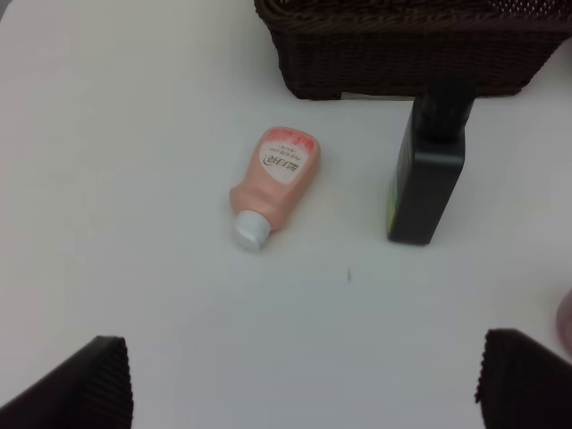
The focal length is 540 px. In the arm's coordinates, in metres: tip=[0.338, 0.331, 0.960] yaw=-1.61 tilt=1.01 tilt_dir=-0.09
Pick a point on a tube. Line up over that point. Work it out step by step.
Tube: at (273, 184)
Going straight down, the gripper lands: below the picture
Error right in the picture ≈ 0.001 m
Error up in the picture ≈ 0.218 m
Picture right, in the arm's axes = (cos(yaw), sin(yaw)) = (cos(-1.61), sin(-1.61)) = (-0.039, -0.999)
Picture up, in the arm's axes = (-sin(yaw), cos(yaw)) = (0.999, -0.039)
Move = error right * picture right + error up * picture up = 0.001 * (-0.039, -0.999) + 0.218 * (0.999, -0.039) = (0.218, -0.010) m
Goal = tip + move = (0.338, 0.331) + (0.218, -0.010) = (0.556, 0.321) m
Distance to move = sqrt(0.218^2 + (-0.010)^2) = 0.218 m
Lined up to begin with (within 0.02 m)? 0.218 >= 0.02, so no
